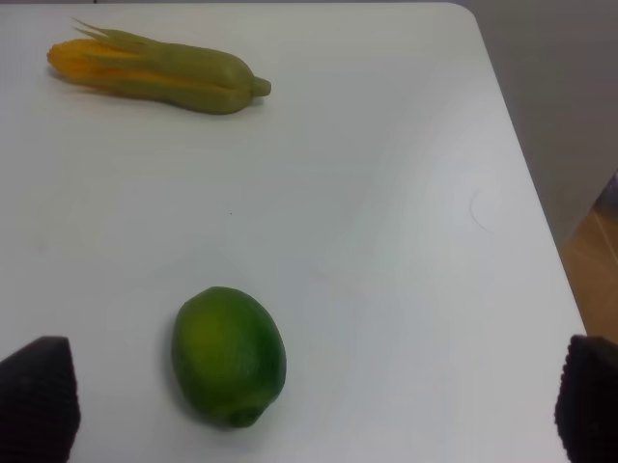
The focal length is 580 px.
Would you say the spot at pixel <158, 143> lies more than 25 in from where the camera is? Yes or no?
No.
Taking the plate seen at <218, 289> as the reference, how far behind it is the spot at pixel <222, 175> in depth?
The camera can't see the plate from here.
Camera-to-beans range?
I can't see the beans here.
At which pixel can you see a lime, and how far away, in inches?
<229, 354>, 12.6 in
